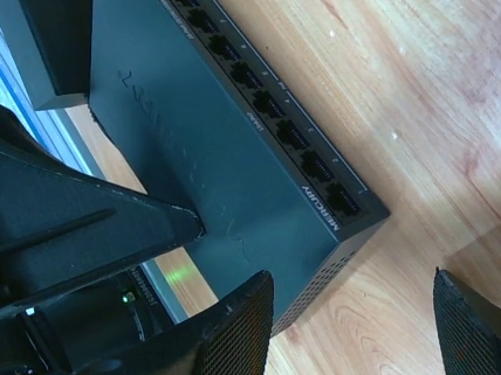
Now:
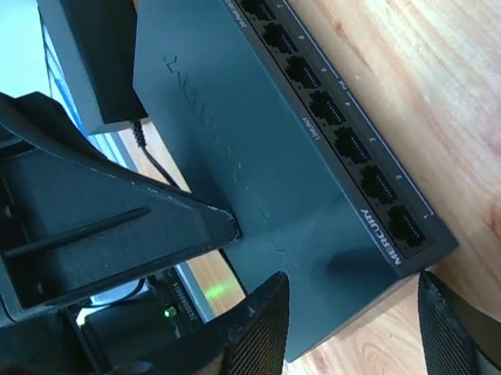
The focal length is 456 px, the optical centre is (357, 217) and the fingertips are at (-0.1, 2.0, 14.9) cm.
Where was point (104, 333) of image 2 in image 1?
[57, 321]
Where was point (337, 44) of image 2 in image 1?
[312, 3]
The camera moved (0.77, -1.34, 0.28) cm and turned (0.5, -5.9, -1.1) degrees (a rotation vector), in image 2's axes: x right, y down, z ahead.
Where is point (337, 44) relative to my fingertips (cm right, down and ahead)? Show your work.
Match in image 1: (312, 3)
Lens distortion: small
With the camera's turn undone = (312, 3) rotated by (-0.5, 5.9, 1.1) degrees = (363, 8)
Disparity in y = 8 - 44 = -36 px
Pixels from centre = 8 - 217 = -209 px
Depth = (focal length * move down - pixels from centre * move ahead) / disparity = (456 * (-1.34) - (-209) * 0.28) / (-36) = (-611.04 - (-58.52)) / (-36) = -552.52 / (-36) = 15.3 cm
Right of the camera = (x - centre x) * depth / focal length = (337 - 357) * 15.3 / 456 = -0.7 cm
Down from the camera = (y - centre y) * depth / focal length = (44 - 217) * 15.3 / 456 = -5.8 cm
Offset = (right, down, depth) - fingertips = (-0.7, -5.8, 15.3) - (-0.1, 2.0, 14.9) = (-0.6, -7.8, 0.4) cm
Between the fingers? no
